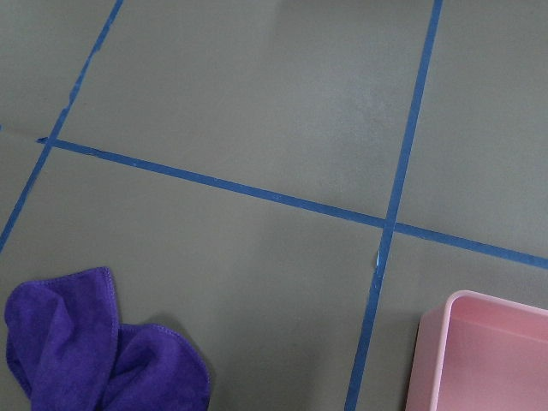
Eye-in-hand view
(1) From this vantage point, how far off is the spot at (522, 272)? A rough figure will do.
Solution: Roughly 39 centimeters from the viewpoint.
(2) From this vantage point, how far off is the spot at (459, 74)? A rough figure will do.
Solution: Roughly 46 centimeters from the viewpoint.
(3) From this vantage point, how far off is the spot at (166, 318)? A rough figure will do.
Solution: Roughly 40 centimeters from the viewpoint.
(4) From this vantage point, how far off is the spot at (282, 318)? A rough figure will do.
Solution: Roughly 39 centimeters from the viewpoint.
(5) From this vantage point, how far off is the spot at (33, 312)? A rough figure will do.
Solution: Roughly 40 centimeters from the viewpoint.
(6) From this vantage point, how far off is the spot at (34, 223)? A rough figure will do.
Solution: Roughly 45 centimeters from the viewpoint.
